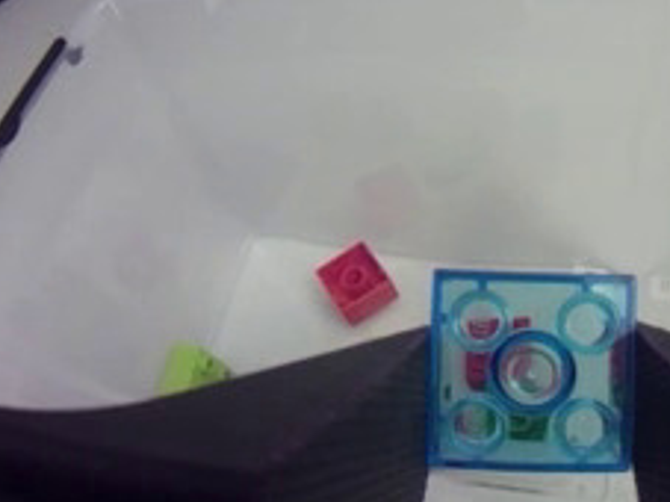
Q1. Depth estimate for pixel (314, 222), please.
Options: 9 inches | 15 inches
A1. 15 inches

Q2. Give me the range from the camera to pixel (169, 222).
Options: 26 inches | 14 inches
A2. 14 inches

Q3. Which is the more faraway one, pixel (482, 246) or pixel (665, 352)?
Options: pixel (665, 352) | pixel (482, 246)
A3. pixel (482, 246)

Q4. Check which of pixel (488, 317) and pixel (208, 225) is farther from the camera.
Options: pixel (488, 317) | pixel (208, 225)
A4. pixel (208, 225)

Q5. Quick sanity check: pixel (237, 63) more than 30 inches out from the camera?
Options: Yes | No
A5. No

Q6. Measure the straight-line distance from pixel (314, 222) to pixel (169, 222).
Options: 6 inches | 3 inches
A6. 3 inches

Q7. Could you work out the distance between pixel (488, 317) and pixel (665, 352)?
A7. 1 inch.

